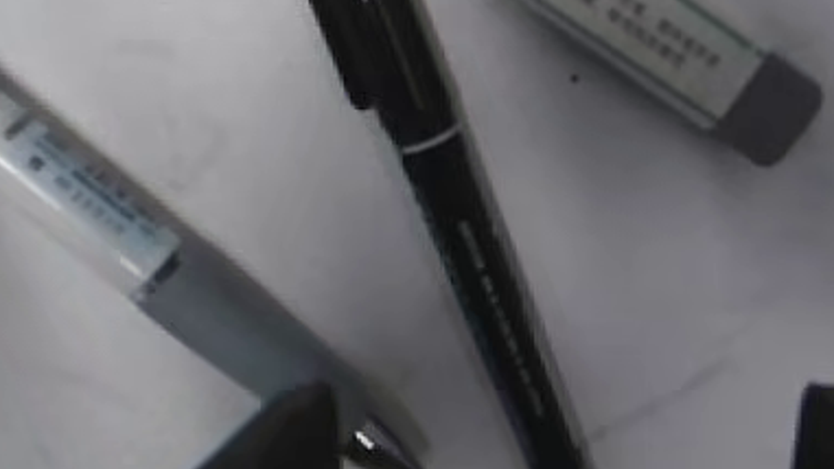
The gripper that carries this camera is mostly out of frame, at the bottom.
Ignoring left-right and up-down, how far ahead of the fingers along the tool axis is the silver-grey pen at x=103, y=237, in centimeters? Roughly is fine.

About 5 centimeters, forward only.

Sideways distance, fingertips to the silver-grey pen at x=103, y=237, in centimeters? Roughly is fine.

It comes to 7 centimeters to the left.

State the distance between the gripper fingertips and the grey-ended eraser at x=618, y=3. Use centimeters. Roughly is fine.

About 7 centimeters straight-line.

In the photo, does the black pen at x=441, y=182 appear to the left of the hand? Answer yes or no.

yes

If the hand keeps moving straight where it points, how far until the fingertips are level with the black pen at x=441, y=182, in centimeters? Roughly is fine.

Something like 5 centimeters.

